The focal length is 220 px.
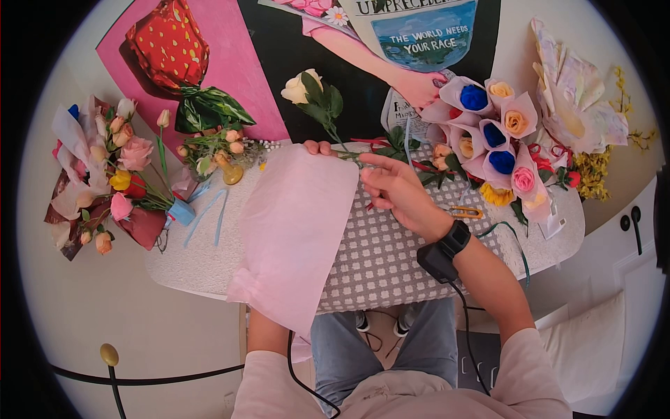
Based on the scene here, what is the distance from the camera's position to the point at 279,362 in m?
0.246

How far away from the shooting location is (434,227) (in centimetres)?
29.0

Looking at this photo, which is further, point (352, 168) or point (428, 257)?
point (352, 168)

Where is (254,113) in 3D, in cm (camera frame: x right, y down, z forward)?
(-21.3, -25.2, 43.6)

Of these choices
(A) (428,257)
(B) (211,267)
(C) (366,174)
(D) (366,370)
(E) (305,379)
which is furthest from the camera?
(E) (305,379)

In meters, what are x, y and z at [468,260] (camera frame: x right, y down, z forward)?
(0.190, 0.062, 0.284)

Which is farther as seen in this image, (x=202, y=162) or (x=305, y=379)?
(x=305, y=379)

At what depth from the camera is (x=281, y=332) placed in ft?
0.926

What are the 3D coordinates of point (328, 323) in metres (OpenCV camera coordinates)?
(-0.045, 0.308, 0.587)

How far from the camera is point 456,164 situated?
39.7 cm

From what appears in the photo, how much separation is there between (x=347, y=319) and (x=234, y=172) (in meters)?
0.531

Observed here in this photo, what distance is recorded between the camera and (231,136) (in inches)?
16.66

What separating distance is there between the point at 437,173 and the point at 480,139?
0.118 m

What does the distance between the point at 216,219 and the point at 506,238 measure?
2.088 feet

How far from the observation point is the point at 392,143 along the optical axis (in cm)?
43.1

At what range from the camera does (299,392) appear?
22.8 centimetres

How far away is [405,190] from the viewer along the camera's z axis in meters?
0.281

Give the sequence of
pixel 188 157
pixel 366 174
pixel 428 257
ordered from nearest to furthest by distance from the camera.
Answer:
pixel 428 257 → pixel 366 174 → pixel 188 157

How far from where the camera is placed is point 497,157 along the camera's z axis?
1.087 ft

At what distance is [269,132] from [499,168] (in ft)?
1.784

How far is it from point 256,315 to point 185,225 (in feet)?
1.136

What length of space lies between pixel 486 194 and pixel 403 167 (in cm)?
21.8

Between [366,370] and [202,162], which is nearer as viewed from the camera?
[202,162]
